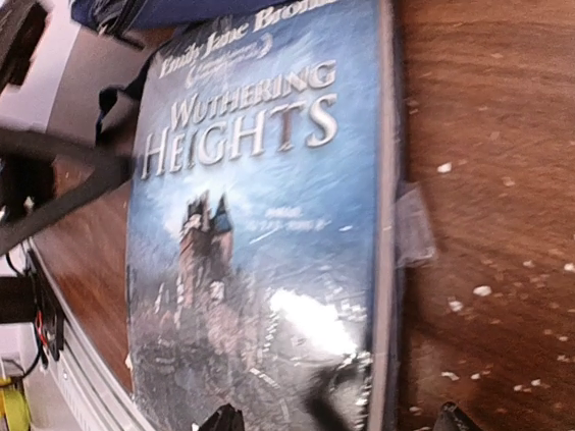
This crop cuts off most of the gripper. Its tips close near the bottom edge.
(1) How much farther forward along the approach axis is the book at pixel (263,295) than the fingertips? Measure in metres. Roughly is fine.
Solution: approx. 0.04m
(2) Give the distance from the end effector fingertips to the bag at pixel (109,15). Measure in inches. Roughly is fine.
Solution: approx. 10in
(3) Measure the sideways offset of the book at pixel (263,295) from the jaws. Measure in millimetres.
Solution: left by 25mm
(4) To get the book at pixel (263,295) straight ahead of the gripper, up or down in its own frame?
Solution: up
